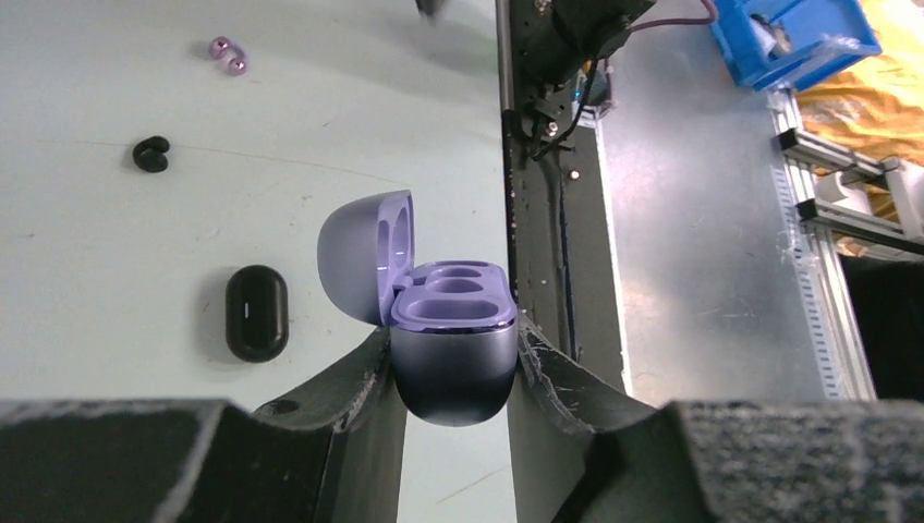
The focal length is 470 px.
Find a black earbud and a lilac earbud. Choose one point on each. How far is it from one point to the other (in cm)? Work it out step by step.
Black earbud: at (148, 151), depth ≈ 32.2 cm
Lilac earbud: at (219, 46), depth ≈ 36.7 cm
Offset across the image ≈ 9.7 cm
Depth offset = 36.7 − 32.2 = 4.5 cm
Straight-line distance = √(offset across the image² + depth offset²) = √(9.7² + 4.5²) = 10.7 cm
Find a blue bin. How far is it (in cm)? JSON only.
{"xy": [848, 40], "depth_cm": 66.5}
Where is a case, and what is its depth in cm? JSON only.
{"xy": [444, 305], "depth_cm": 9.8}
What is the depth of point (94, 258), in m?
0.298
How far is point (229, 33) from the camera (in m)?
0.382
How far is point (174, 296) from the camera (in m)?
0.313
